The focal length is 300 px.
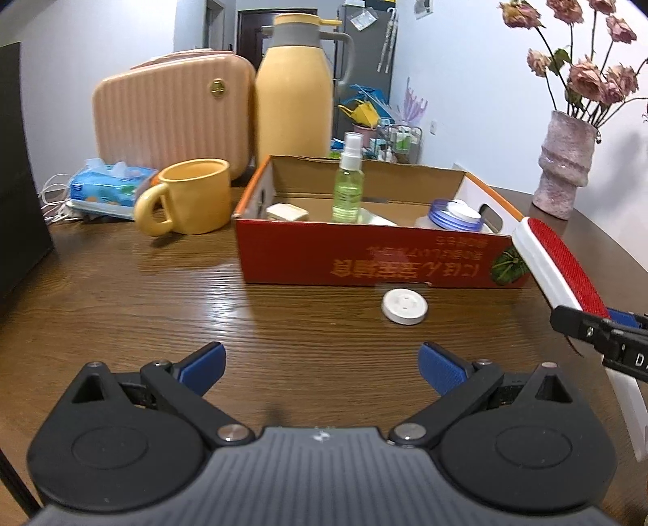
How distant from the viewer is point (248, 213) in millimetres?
287

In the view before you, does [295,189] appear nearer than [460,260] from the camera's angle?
No

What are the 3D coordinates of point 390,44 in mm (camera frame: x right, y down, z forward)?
(655, -2194, 2285)

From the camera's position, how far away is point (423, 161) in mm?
1896

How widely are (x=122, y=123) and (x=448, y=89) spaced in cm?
171.2

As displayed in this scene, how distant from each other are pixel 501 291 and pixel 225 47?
14.540ft

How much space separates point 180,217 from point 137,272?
0.304ft

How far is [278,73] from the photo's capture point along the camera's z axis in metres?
0.408

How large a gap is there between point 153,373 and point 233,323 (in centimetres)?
16.9

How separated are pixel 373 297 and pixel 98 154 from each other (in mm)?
552

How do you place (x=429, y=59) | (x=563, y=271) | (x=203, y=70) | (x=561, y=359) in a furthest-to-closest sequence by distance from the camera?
1. (x=429, y=59)
2. (x=203, y=70)
3. (x=561, y=359)
4. (x=563, y=271)

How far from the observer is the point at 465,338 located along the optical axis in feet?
0.811

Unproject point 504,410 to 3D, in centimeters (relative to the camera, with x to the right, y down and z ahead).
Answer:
(4.6, 3.6, 6.1)

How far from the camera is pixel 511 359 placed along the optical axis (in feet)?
0.740

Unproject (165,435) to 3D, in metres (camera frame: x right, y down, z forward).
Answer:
(-0.034, 0.036, 0.052)

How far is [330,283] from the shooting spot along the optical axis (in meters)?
0.294

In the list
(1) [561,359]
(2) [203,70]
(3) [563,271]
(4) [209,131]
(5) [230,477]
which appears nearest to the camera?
(5) [230,477]

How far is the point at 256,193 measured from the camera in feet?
1.084

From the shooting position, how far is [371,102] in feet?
7.716

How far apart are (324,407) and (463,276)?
198mm

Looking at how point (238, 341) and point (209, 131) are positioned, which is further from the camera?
point (209, 131)

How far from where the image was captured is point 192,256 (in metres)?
0.328

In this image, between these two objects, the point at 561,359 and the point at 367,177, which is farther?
the point at 367,177
